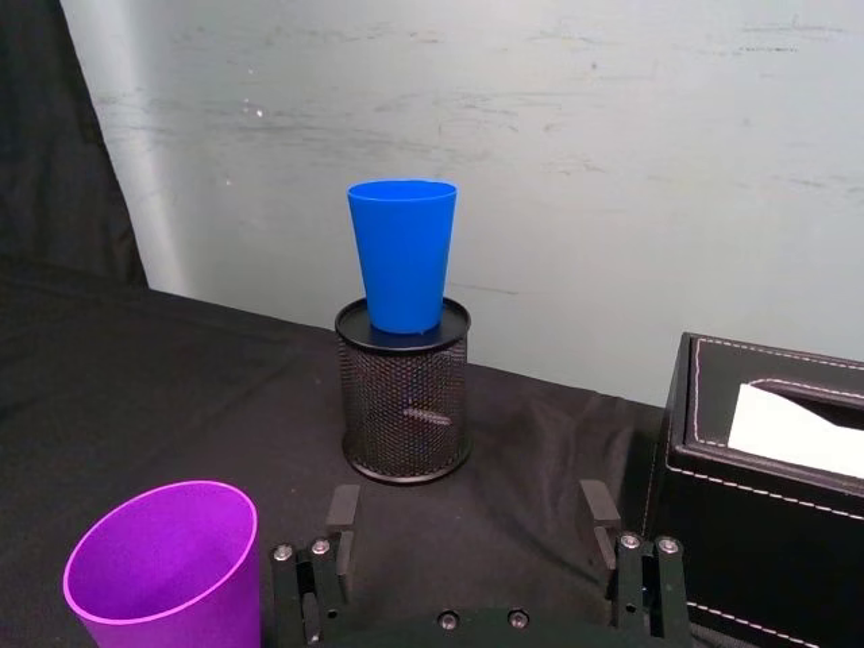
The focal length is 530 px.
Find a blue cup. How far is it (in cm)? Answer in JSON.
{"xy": [402, 216], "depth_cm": 27.8}
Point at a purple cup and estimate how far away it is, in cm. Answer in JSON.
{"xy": [164, 573], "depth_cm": 22.4}
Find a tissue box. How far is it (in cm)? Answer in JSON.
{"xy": [770, 529], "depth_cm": 21.6}
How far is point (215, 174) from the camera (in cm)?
90.8
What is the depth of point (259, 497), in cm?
32.6
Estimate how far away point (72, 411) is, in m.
0.41
